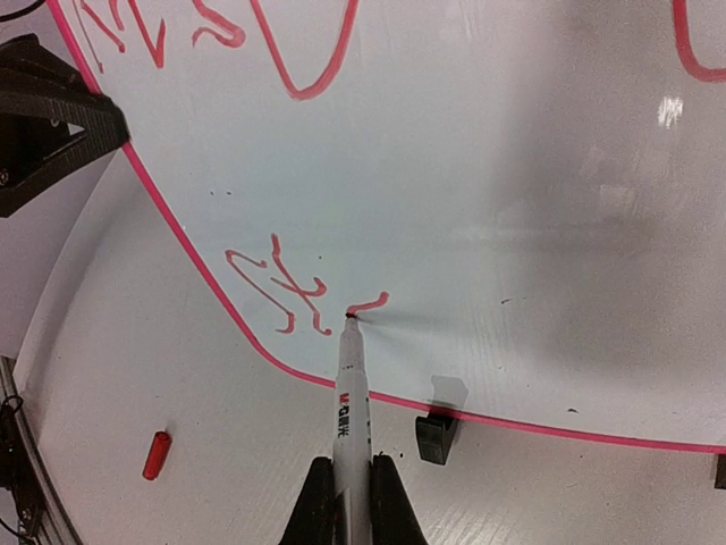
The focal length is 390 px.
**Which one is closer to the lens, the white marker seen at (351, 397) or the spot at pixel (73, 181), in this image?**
the white marker seen at (351, 397)

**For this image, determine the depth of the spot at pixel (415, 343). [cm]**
approximately 14.3 cm

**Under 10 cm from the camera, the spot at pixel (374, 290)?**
nope

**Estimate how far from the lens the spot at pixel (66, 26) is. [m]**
approximately 0.092 m

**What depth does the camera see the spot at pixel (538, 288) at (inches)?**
approximately 3.9 in

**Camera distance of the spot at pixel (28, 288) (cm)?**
approximately 44.6 cm

